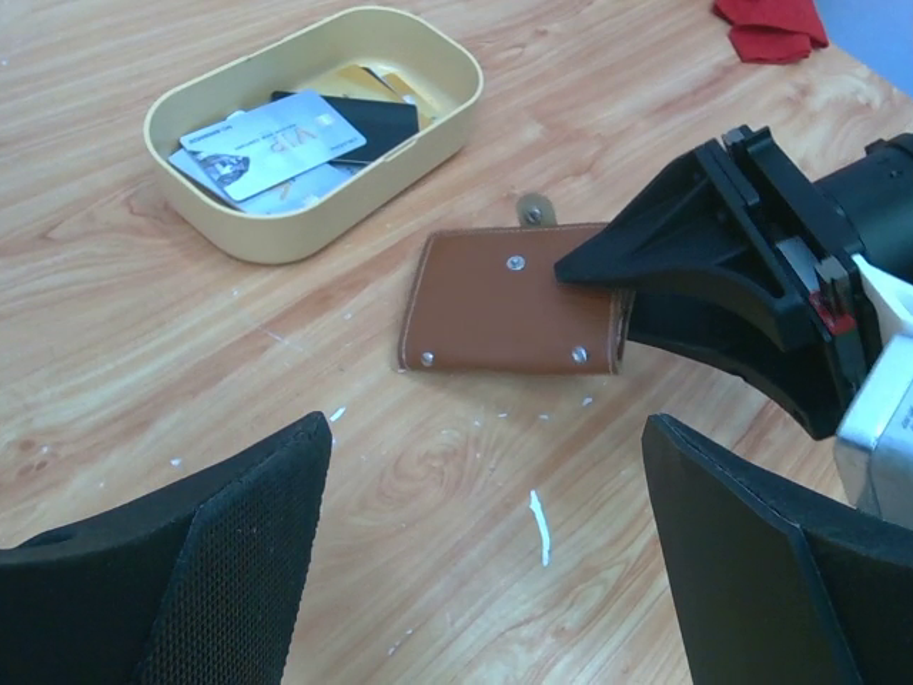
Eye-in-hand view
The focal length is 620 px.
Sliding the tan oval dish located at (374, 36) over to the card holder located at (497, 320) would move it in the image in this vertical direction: down.
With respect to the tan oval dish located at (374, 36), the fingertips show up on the right side of the frame.
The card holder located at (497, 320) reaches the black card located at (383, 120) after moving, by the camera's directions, 7 cm to the left, 12 cm up and 8 cm forward.
